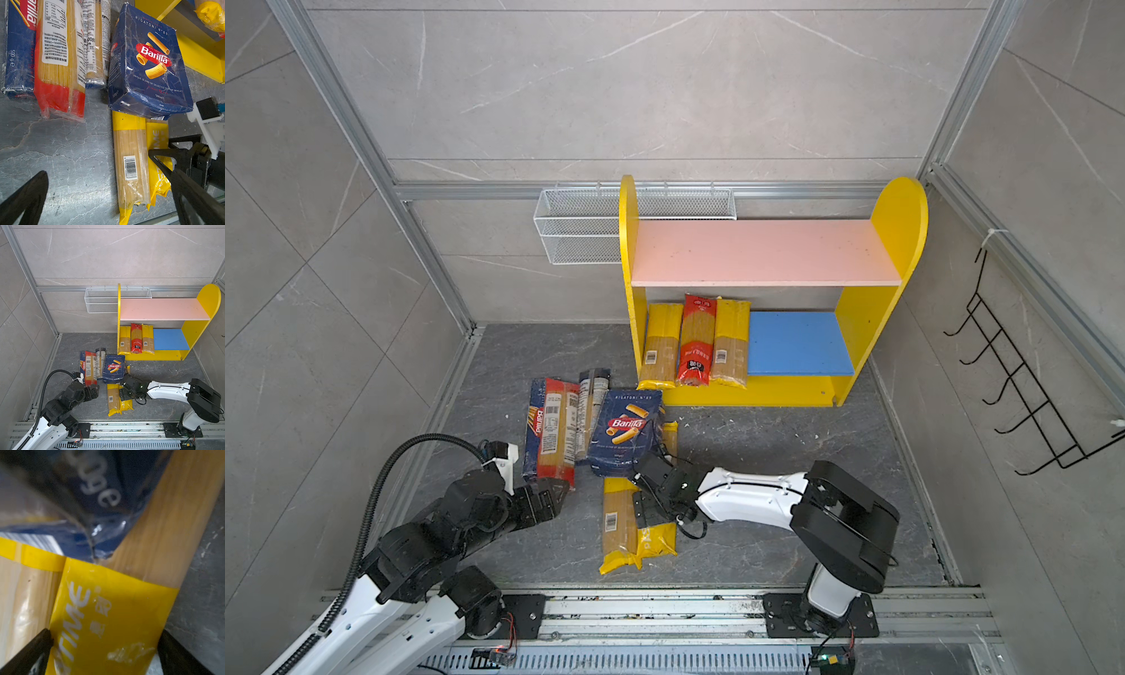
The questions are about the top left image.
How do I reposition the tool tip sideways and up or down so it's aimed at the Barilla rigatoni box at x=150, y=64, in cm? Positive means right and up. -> (7.8, 4.8)
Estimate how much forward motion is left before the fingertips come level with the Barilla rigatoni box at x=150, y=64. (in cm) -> 18.1
